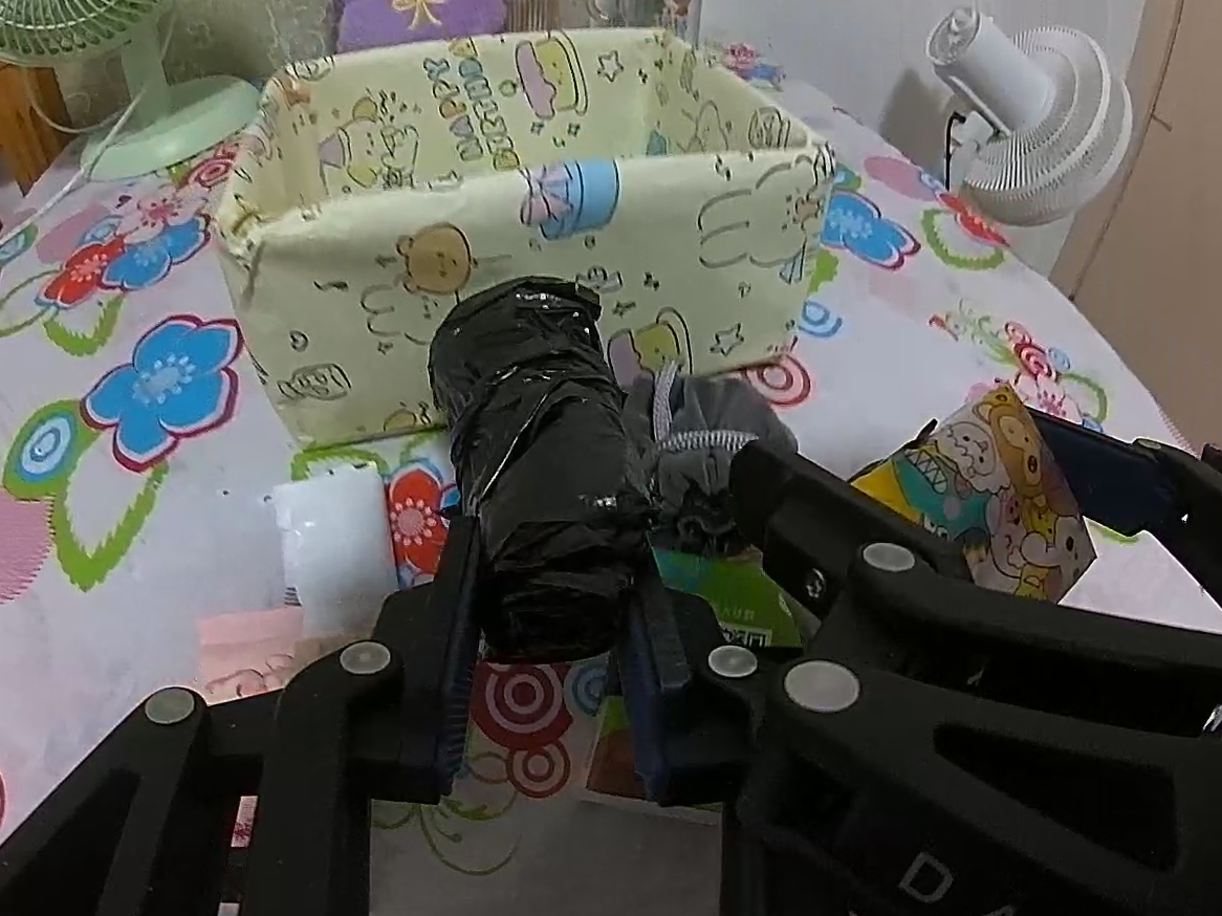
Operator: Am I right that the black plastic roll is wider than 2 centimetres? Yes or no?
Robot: Yes
